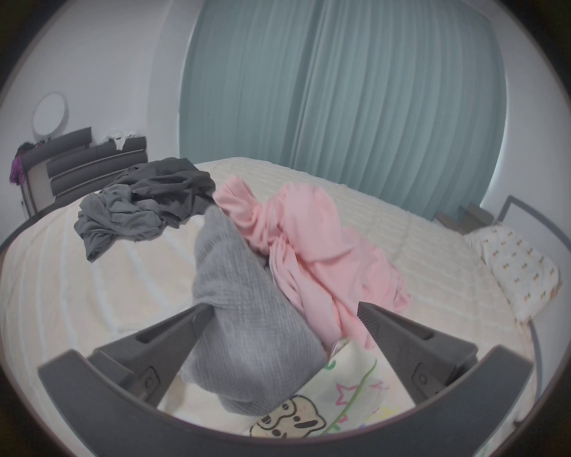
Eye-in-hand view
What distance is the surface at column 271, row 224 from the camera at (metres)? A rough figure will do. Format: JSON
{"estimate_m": 0.15}
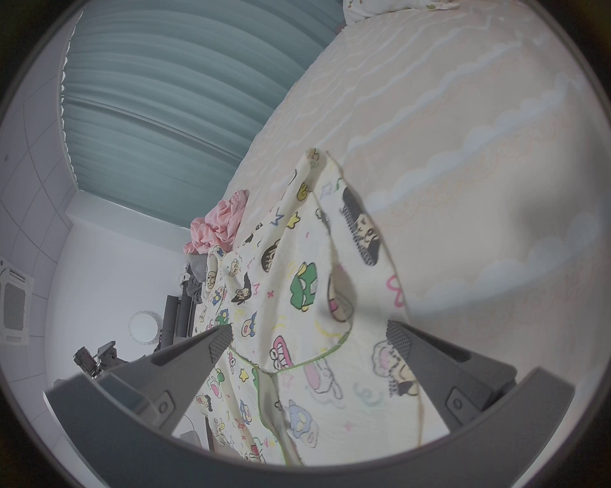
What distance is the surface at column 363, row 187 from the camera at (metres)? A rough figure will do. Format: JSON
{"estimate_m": 0.13}
